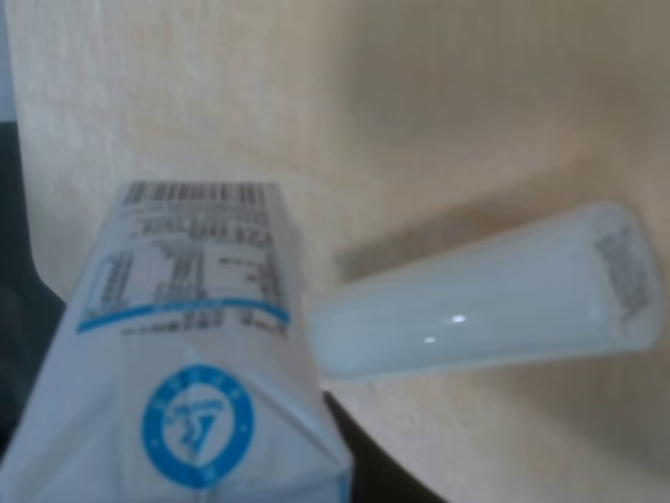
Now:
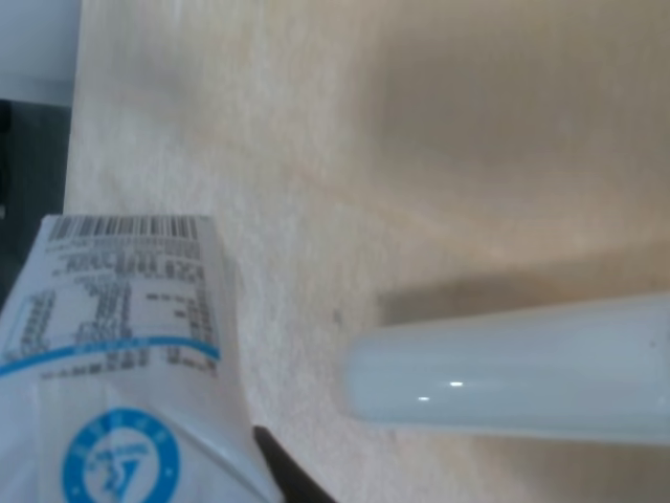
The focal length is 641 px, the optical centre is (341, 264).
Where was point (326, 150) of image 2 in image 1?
[219, 170]
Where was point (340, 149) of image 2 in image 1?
[232, 166]
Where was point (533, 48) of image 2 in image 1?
[382, 42]
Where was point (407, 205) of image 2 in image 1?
[303, 209]
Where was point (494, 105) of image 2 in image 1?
[360, 100]
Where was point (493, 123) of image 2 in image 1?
[362, 117]
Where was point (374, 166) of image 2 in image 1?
[266, 177]
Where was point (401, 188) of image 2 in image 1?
[294, 193]
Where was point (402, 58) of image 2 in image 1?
[270, 70]
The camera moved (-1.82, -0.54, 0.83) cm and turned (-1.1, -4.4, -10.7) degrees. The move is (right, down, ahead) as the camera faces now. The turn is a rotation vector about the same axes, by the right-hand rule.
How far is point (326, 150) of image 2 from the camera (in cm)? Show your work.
Match in image 1: (219, 170)
Lens distortion: small
Corrected for the turn = (219, 170) rotated by (1.1, 4.4, 10.7) degrees = (289, 142)
Parallax in x = 289 - 326 = -37 px
Pixels from centre = 289 - 341 = -52 px
Depth = (focal length * move right - pixels from centre * move ahead) / parallax = (641 * (-1.82) - (-52) * 0.83) / (-37) = (-1166.62 - (-43.16)) / (-37) = -1123.46 / (-37) = 30.4 cm
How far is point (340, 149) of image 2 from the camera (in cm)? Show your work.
Match in image 1: (232, 166)
Lens distortion: small
Corrected for the turn = (232, 166) rotated by (1.1, 4.4, 10.7) degrees = (303, 140)
Parallax in x = 303 - 340 = -37 px
Pixels from centre = 303 - 341 = -38 px
Depth = (focal length * move right - pixels from centre * move ahead) / parallax = (641 * (-1.82) - (-38) * 0.83) / (-37) = (-1166.62 - (-31.54)) / (-37) = -1135.08 / (-37) = 30.7 cm
